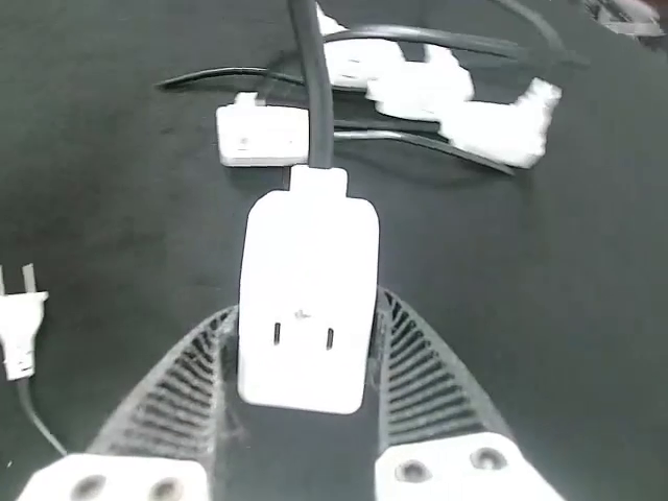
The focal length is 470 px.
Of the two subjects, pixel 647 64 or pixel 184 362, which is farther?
pixel 647 64

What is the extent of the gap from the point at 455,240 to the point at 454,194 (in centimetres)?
3.0

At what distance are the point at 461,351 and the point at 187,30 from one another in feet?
0.83

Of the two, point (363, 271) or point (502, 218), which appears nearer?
point (363, 271)

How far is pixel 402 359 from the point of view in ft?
0.34

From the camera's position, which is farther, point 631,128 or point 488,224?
point 631,128

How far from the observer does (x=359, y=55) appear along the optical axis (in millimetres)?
283

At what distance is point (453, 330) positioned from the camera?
0.26 meters

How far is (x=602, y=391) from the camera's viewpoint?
26.5 cm

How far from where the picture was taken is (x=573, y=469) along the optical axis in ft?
0.82

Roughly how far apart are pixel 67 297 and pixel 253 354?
157mm

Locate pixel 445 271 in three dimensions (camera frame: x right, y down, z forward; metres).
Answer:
(0.067, 0.017, 0.273)

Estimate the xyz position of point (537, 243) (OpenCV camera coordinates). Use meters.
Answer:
(0.127, 0.000, 0.290)

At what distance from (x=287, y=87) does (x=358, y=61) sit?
1.83 inches

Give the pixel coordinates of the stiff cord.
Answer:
(313, 84)

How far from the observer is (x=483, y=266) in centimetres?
27.9

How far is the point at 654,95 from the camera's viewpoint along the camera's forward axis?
0.35 meters

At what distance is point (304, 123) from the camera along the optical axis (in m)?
0.27
